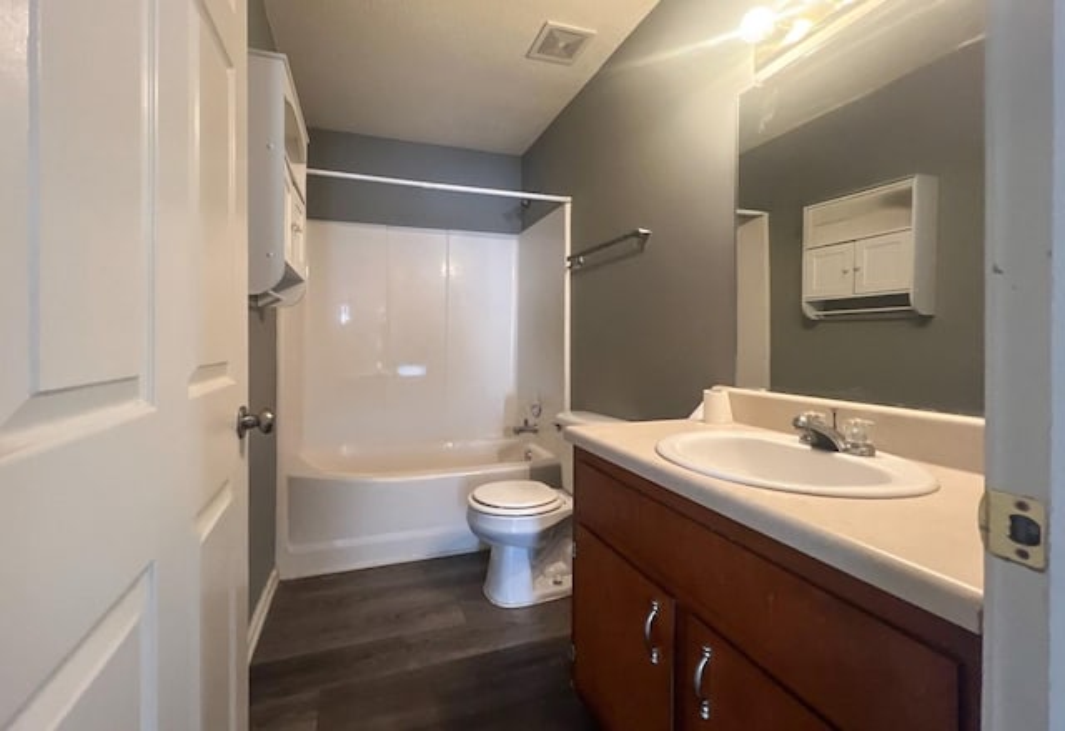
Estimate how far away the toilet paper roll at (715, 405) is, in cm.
143.1
